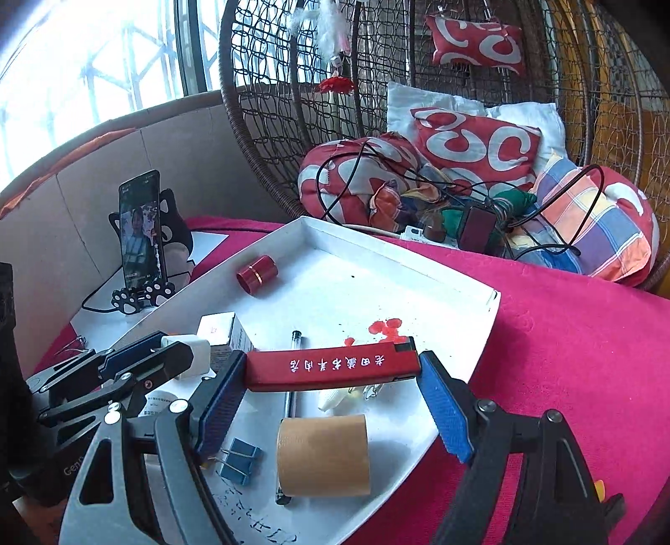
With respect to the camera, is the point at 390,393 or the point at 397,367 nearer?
the point at 397,367

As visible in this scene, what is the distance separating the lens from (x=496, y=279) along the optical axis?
0.835 ft

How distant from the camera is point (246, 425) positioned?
169 millimetres

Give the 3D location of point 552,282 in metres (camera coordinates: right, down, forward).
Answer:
(0.271, -0.001, 0.231)

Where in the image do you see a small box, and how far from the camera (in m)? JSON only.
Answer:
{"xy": [226, 333], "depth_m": 0.175}

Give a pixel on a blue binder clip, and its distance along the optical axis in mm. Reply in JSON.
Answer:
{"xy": [239, 461], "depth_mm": 137}

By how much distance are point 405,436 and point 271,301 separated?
18.7 cm

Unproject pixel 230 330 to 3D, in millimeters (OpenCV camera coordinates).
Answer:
(-75, 35, 179)

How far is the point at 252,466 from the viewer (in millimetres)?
141

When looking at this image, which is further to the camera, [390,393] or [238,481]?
[390,393]

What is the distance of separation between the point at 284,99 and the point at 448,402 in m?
0.615

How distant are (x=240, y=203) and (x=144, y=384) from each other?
61.6cm

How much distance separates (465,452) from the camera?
6.0cm

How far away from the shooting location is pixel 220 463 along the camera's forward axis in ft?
0.471

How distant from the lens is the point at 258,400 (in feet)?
0.607

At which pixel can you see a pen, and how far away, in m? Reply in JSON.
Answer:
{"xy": [291, 404], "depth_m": 0.175}

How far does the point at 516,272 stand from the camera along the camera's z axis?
0.257 meters

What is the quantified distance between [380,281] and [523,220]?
388 mm

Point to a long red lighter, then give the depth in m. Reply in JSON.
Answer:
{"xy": [331, 369], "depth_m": 0.106}

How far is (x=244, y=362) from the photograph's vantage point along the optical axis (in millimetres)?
108

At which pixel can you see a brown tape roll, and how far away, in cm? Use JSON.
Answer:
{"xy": [323, 455], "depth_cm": 11.0}

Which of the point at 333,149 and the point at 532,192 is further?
the point at 532,192
